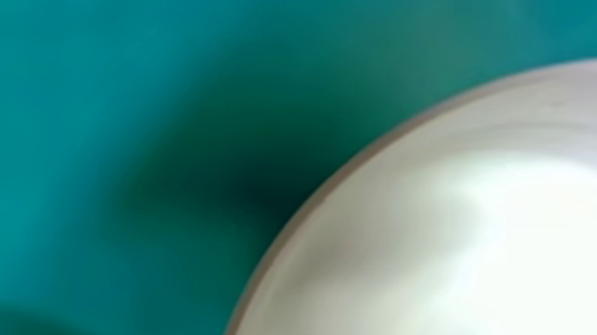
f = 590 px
> I'd like the distance from the camera to the surface at (91,91). Report lengths in millimeters. Return JSON.
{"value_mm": 136}
> How far away from the viewer does the surface at (99,82) sit? Report lengths in millimeters. Return JSON.
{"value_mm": 136}
> What is the depth value of the surface at (111,166)? Report lengths in millimeters. Return JSON.
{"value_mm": 136}
> How far away does the surface at (2,53) sit from the point where this was shot? Report lengths in millimeters. Return JSON.
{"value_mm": 136}
> How far is the surface at (517,184) to the surface at (99,82)? Report lengths in millimeters. Return JSON.
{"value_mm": 92}
> Estimate how far from the lens the surface at (197,137) is. Report lengths in millimeters. Return JSON.
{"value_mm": 135}
> For this image, determine the depth of the surface at (144,243). Report lengths in millimeters. Return JSON.
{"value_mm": 137}
